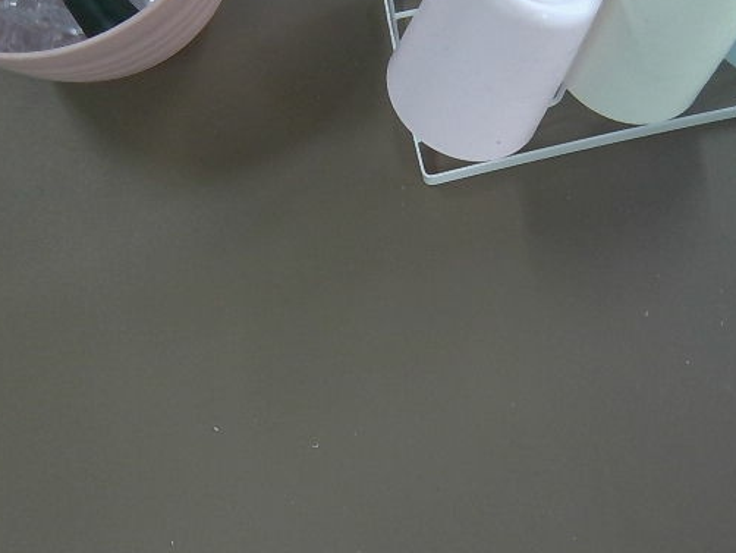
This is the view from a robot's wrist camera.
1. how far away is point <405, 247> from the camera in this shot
39.4 centimeters
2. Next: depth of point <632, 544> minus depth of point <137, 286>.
-5.9 centimeters
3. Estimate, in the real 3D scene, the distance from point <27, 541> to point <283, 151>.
26.7 centimeters
